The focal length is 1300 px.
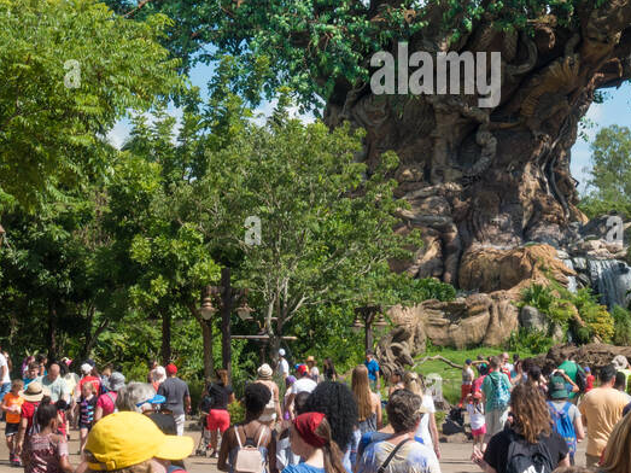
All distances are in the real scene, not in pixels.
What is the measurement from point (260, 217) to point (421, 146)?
20.6 m

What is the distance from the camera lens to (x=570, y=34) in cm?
4622

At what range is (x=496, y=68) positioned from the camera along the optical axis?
45.4 meters

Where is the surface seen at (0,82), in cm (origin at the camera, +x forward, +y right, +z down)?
(1733, -411, -203)

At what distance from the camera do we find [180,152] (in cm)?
3088

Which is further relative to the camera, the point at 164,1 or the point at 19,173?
the point at 164,1

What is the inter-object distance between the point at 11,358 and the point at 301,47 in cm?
1289

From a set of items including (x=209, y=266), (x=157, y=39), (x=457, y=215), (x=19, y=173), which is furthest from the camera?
(x=457, y=215)

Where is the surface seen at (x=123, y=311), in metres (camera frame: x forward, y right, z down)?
(29.41, -4.21, 1.64)

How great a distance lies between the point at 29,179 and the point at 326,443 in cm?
1244

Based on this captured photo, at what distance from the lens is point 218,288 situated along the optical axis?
1127 inches

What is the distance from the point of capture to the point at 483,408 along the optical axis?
74.7 ft

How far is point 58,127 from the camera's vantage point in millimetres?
18088

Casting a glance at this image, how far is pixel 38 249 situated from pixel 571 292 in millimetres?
17375

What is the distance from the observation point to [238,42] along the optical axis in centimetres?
4226

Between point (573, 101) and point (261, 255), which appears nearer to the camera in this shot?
point (261, 255)

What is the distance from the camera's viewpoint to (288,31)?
1541 inches

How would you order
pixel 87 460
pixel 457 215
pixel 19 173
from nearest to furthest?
pixel 87 460 → pixel 19 173 → pixel 457 215

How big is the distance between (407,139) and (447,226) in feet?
13.4

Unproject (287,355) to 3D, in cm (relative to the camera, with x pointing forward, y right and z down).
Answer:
(3261, -66, 292)

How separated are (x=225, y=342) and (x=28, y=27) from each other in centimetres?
1069

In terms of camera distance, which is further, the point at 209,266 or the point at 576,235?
the point at 576,235

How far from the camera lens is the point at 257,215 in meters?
28.6
